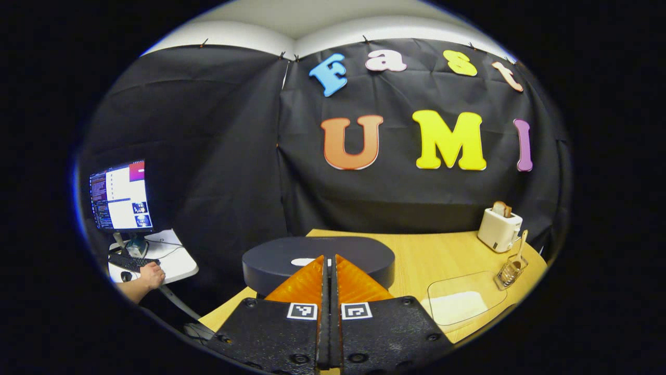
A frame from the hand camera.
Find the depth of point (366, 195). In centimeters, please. Roughly 72 centimeters from the viewpoint.
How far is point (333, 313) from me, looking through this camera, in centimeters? Somewhere near 6 centimeters.
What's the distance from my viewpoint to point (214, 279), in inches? 25 inches.
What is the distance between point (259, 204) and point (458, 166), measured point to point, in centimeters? About 100 centimeters apart.
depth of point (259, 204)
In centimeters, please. 84 centimeters.
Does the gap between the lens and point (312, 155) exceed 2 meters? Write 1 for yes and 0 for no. 0
